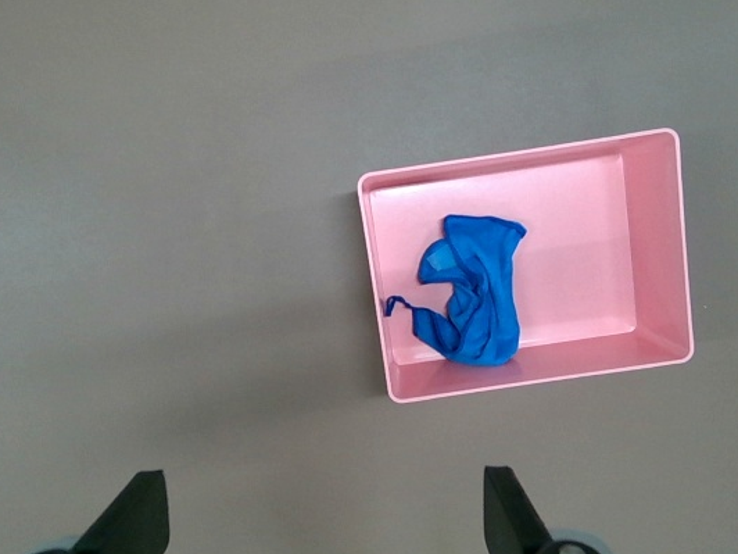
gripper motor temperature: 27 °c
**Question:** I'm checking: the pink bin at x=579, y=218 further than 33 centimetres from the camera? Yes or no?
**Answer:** Yes.

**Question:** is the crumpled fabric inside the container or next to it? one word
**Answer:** inside

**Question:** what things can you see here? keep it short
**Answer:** a blue cloth, a pink bin, two black gripper fingers

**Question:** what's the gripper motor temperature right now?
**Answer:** 27 °c

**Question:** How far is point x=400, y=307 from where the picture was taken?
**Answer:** 65.7 centimetres.

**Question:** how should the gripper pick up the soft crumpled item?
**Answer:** pinch a raised fold of the fabric and lift it straight up.

